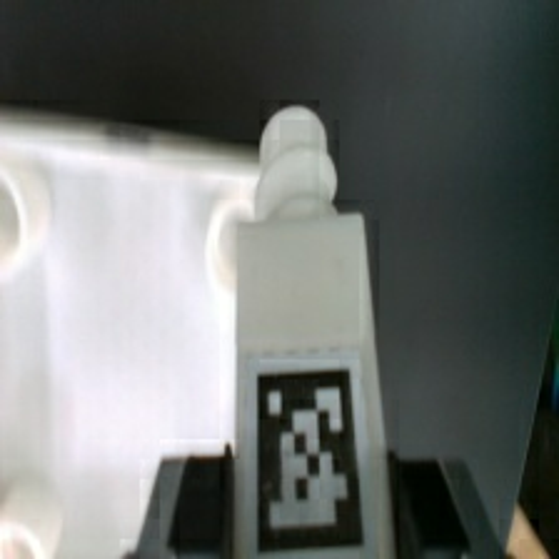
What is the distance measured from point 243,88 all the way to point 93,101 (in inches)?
2.93

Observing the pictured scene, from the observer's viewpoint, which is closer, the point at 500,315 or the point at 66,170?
the point at 66,170

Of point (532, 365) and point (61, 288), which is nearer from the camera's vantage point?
point (61, 288)

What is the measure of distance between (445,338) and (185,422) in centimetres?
16.1

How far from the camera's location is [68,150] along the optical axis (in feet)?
0.657

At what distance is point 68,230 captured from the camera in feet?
0.682

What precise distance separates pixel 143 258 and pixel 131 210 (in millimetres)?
16

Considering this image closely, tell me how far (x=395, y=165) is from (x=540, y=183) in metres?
0.087

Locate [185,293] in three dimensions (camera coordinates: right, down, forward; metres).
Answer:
(-0.055, 0.006, 0.221)

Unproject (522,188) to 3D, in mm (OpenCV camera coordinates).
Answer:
(138, -28, 228)

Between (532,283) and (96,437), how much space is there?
267mm

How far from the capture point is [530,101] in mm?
219

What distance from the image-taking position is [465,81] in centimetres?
21.4

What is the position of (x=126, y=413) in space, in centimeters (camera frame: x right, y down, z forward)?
(-9.3, 4.6, 23.2)

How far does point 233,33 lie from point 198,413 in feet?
0.407

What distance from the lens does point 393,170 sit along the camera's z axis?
0.219 m

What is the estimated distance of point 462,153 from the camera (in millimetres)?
221

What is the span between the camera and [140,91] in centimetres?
19.9

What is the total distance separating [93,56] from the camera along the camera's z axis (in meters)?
0.194

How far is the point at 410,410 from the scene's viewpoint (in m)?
0.251

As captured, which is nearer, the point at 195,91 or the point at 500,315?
the point at 195,91
